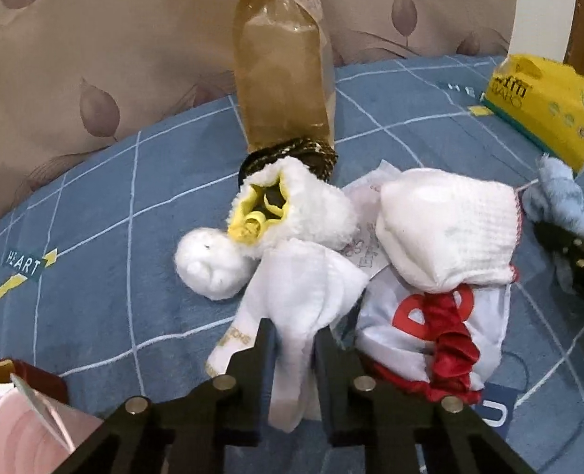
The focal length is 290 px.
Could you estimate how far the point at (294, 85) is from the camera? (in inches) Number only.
7.6

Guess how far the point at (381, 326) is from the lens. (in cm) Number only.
12.4

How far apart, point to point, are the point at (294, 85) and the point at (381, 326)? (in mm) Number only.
173

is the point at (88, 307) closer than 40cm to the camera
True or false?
true

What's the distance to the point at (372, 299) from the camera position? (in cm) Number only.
13.8

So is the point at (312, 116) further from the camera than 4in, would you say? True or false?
true

